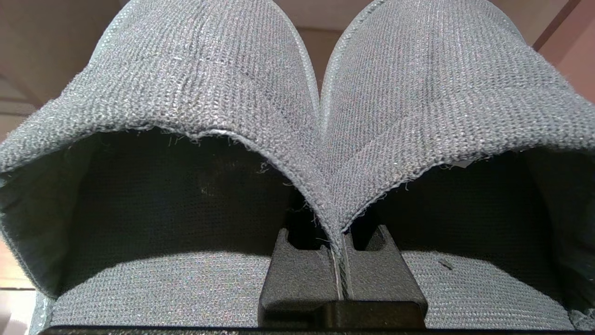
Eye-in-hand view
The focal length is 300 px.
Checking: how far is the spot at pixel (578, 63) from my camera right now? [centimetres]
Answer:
50.5 centimetres
